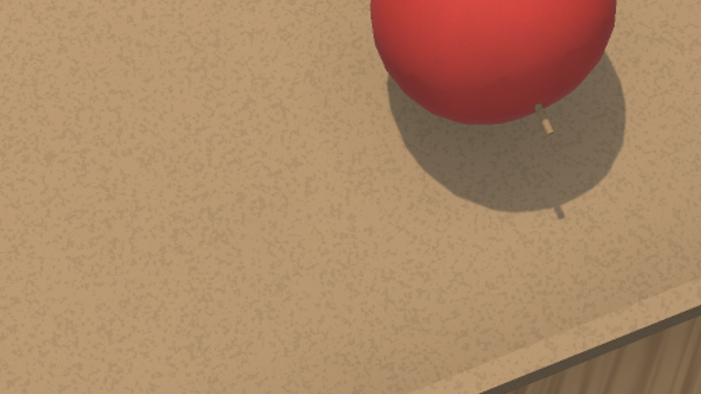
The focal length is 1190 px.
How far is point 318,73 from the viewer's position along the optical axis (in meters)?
0.427

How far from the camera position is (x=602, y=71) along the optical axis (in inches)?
17.10

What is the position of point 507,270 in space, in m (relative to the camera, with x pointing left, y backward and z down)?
(-0.054, -0.412, 0.025)

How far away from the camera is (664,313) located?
0.337 metres

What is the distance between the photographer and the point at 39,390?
39.0 centimetres

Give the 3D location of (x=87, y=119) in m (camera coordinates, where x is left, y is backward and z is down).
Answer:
(0.093, -0.417, -0.028)

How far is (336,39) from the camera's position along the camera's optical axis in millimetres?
431

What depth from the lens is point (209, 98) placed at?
422mm

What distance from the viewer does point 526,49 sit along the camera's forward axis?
0.360 meters

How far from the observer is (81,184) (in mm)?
410

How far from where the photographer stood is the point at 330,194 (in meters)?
0.415
